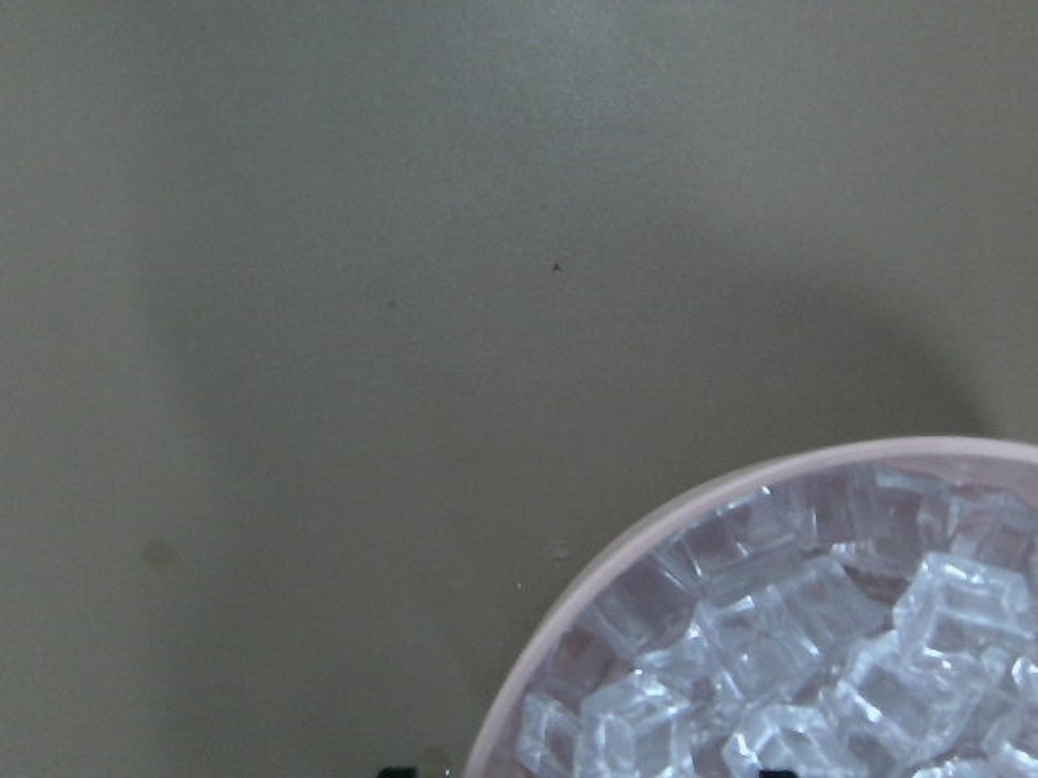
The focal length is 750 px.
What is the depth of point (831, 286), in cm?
24.5
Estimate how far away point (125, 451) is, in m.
0.247
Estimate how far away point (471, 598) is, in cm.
25.1
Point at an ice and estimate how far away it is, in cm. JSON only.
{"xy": [636, 722], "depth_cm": 19.4}
